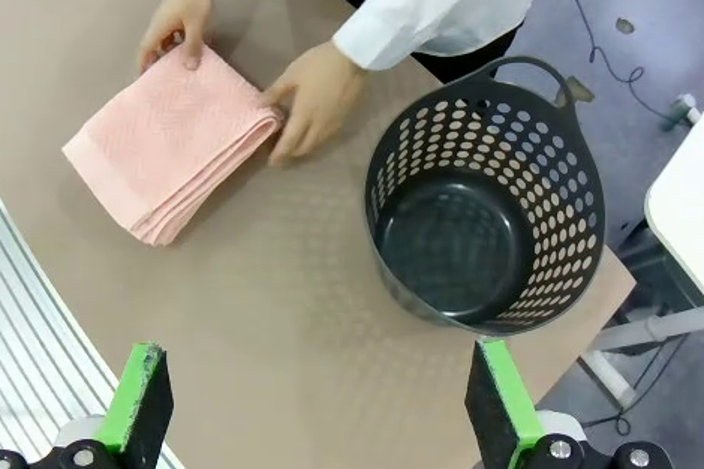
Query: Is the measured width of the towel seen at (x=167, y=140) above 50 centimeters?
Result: No.
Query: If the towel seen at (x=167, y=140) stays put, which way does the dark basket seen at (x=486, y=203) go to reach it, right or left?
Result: Left.
